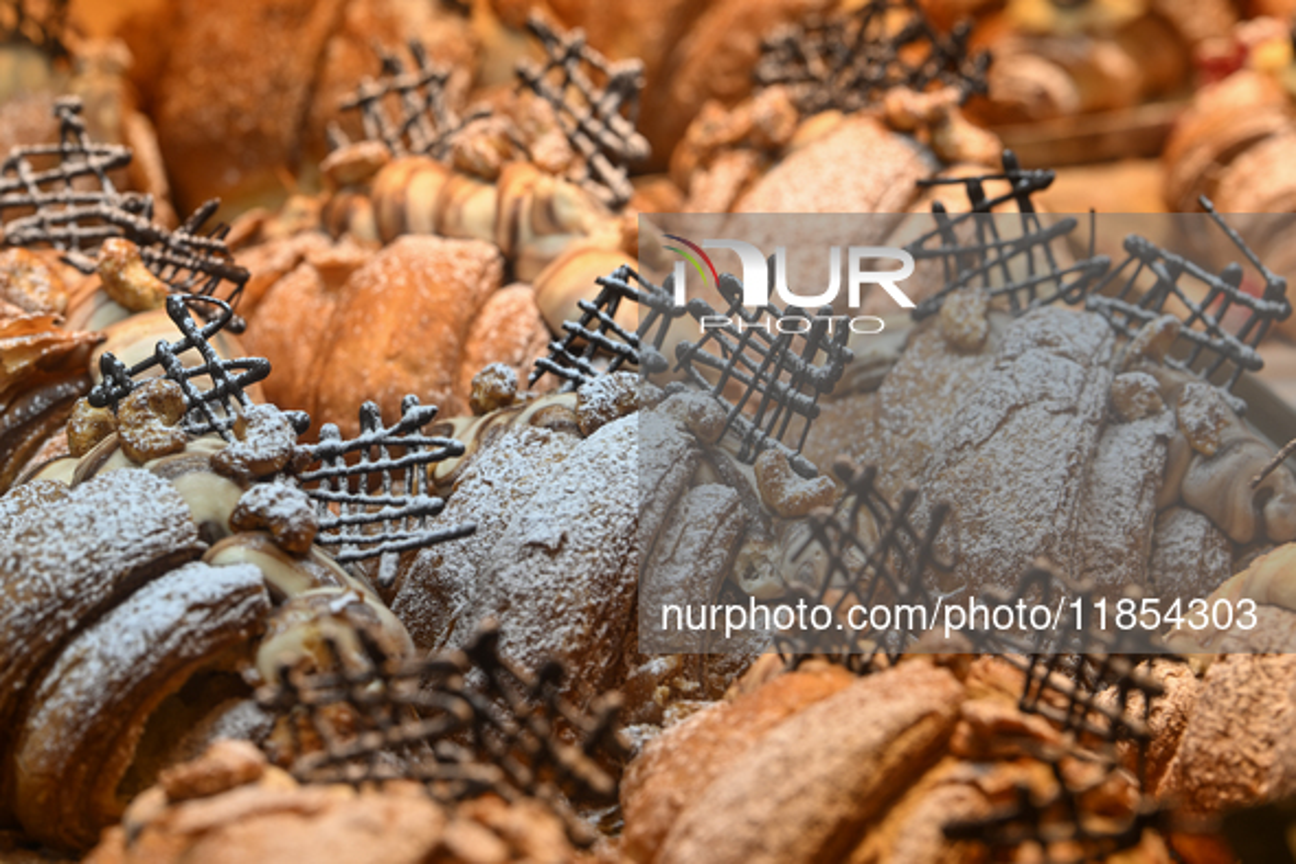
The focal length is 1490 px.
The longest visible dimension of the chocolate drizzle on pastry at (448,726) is seven centimetres.
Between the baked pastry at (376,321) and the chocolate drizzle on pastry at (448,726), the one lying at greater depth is the baked pastry.
